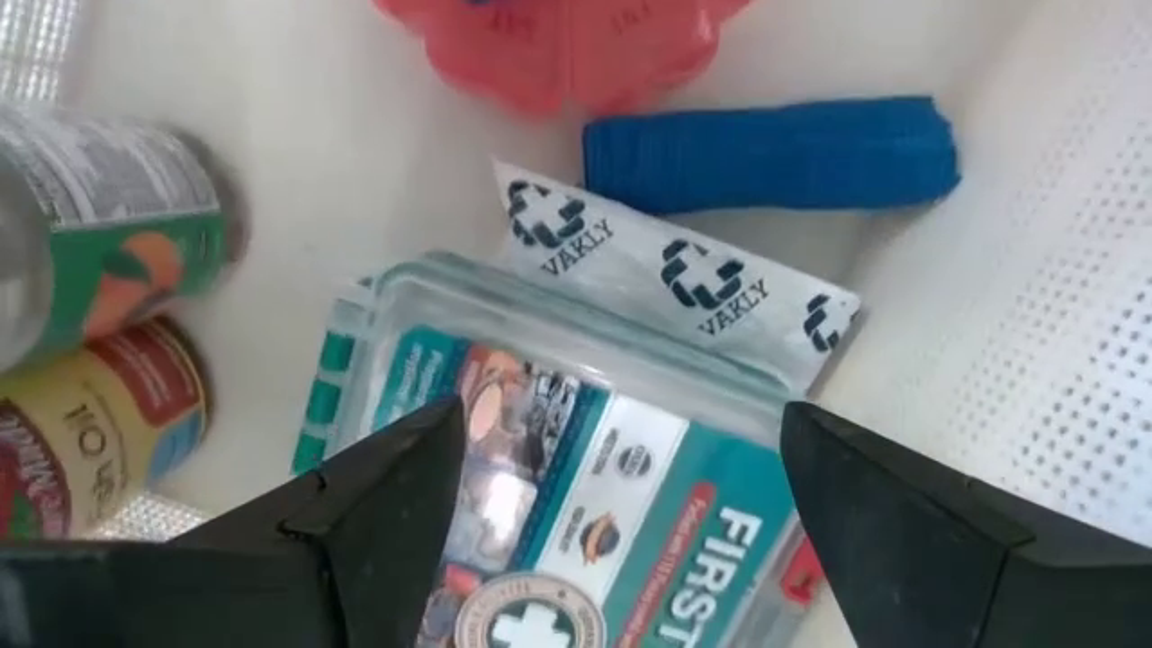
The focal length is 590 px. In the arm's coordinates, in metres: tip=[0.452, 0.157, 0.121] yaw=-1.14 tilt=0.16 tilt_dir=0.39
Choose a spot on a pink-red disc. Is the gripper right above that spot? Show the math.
Pink-red disc: at (560, 36)
Spot straight below the gripper: (607, 328)
Error right in the picture ≈ -0.015 m
Error up in the picture ≈ 0.092 m
Picture right, in the arm's axes = (cos(yaw), sin(yaw)) = (cos(-1.14), sin(-1.14)) = (0.418, -0.909)
Picture up, in the arm's axes = (-sin(yaw), cos(yaw)) = (0.909, 0.418)
Move = error right × picture right + error up × picture up = -0.015 × (0.418, -0.909) + 0.092 × (0.909, 0.418) = (0.077, 0.052) m
New position = tip + move = (0.452, 0.157) + (0.077, 0.052) = (0.529, 0.209) m
Distance to move = √(0.077² + 0.052²) = 0.093 m
Lined up (within 0.02 m)? 0.093 ≥ 0.02, so no
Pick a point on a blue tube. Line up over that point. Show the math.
Blue tube: at (774, 153)
Spot straight below the gripper: (607, 328)
Error right in the picture ≈ 0.048 m
Error up in the picture ≈ 0.057 m
Picture right, in the arm's axes = (cos(yaw), sin(yaw)) = (cos(-1.14), sin(-1.14)) = (0.418, -0.909)
Picture up, in the arm's axes = (-sin(yaw), cos(yaw)) = (0.909, 0.418)
Move = error right × picture right + error up × picture up = 0.048 × (0.418, -0.909) + 0.057 × (0.909, 0.418) = (0.072, -0.020) m
New position = tip + move = (0.452, 0.157) + (0.072, -0.020) = (0.524, 0.137) m
Distance to move = √(0.072² + (-0.020)²) = 0.075 m
Lined up before moving (within 0.02 m)? 0.075 ≥ 0.02, so no
